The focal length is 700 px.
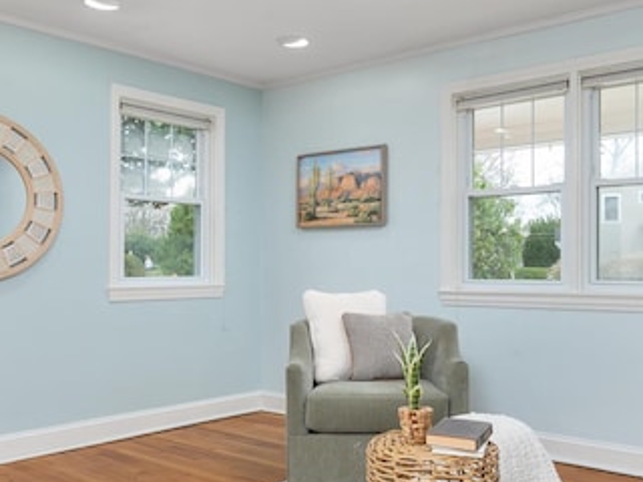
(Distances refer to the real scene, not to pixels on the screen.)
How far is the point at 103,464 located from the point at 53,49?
2.43 metres

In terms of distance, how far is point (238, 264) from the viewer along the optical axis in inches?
208

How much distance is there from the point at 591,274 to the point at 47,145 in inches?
127

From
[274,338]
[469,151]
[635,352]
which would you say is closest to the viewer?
[635,352]

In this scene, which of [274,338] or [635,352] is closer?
[635,352]

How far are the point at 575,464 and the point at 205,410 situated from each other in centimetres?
251

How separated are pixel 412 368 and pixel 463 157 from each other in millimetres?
2303

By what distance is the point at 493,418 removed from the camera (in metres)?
2.71

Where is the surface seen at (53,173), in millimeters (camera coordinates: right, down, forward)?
(-1561, -389, 4252)

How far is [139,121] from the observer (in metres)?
4.86

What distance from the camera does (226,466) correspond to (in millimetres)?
3789

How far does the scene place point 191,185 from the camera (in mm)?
5143

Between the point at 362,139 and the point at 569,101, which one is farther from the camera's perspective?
the point at 362,139

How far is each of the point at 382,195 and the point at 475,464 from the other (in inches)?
112

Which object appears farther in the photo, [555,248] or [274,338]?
[274,338]

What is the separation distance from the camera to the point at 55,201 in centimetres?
425

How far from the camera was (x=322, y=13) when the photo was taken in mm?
3932

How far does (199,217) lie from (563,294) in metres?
2.64

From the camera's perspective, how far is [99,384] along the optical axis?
442 cm

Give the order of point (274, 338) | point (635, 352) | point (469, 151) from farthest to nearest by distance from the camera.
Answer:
point (274, 338)
point (469, 151)
point (635, 352)

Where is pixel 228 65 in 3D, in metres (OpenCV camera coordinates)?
(-0.64, -1.21, 4.97)

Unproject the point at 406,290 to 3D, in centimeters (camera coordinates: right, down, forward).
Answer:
(57, 32, 455)

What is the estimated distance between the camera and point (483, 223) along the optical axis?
4290mm
